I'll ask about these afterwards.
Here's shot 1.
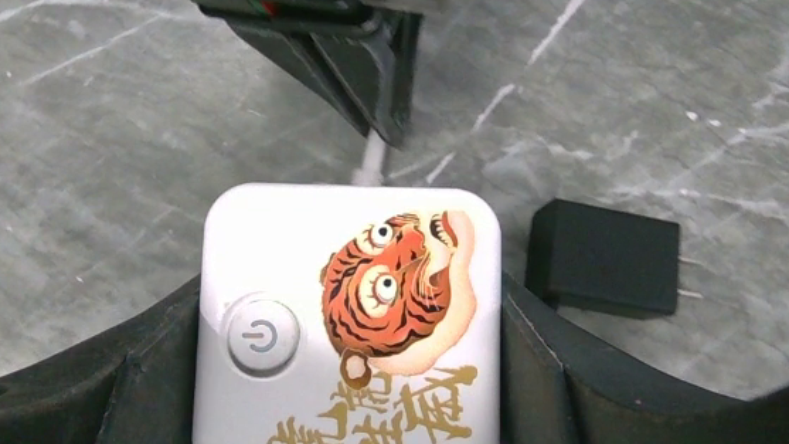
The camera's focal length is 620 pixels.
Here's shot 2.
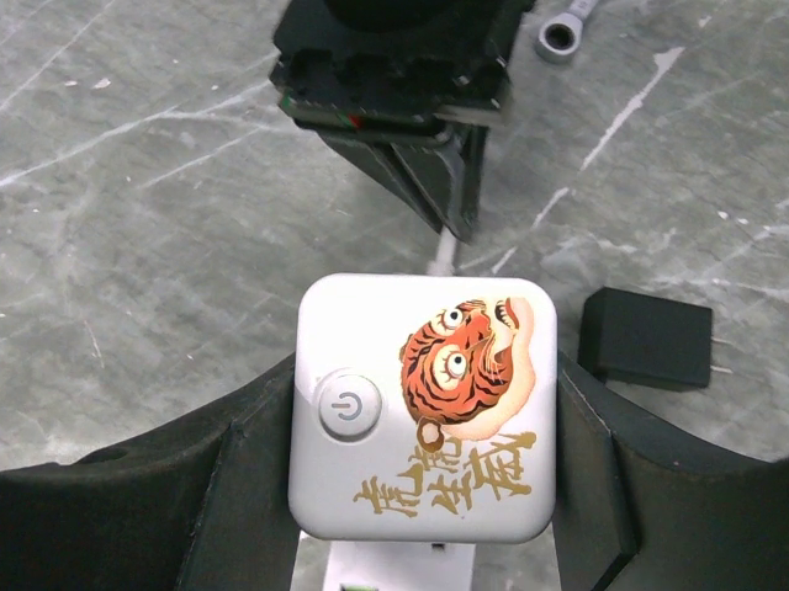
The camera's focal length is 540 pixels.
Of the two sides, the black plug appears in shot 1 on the right.
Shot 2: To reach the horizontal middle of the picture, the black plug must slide left.
